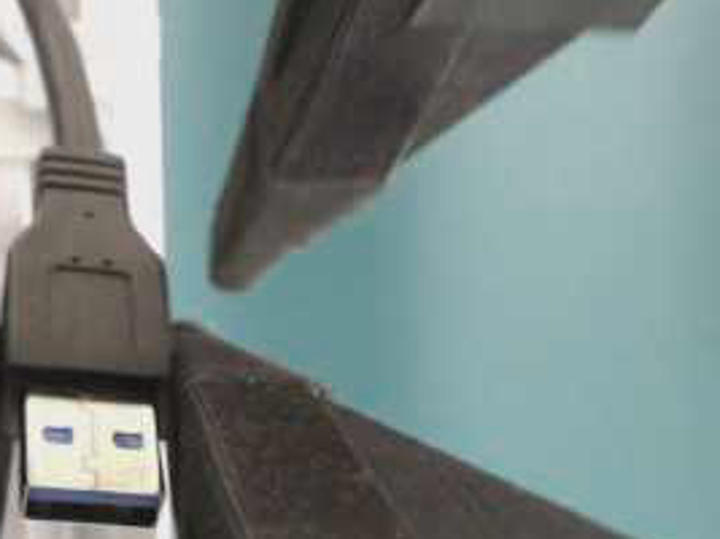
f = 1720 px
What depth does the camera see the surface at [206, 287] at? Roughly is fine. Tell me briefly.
The depth is 27 cm.
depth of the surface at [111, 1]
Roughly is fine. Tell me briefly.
Its depth is about 26 cm.
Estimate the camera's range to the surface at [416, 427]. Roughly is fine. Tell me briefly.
It's 27 cm away.
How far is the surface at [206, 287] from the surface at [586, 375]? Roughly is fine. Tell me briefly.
Looks like 6 cm.
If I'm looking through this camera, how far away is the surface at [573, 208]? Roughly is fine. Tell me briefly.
I'd say 28 cm.
